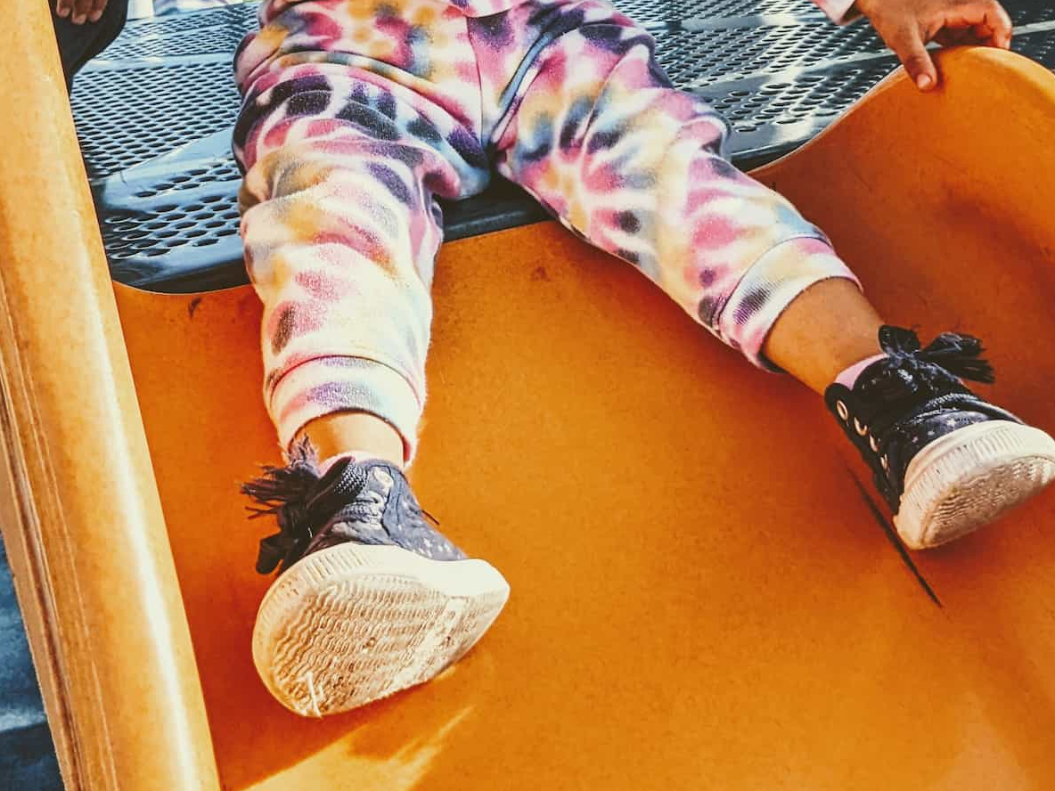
**Grasp planning: width of the tie-dye sweatpants? Reply in plain English.**
That'd be about 244 mm.

**Please compute the straight-line distance between the tie-dye sweatpants at <450, 135> and the sneaker with tassel at <361, 584>. Reply in plain English.**
About 291 mm apart.

**which of the sneaker with tassel at <361, 584> and the tie-dye sweatpants does the camera see from farther away
Reply in plain English.**
That's the tie-dye sweatpants.

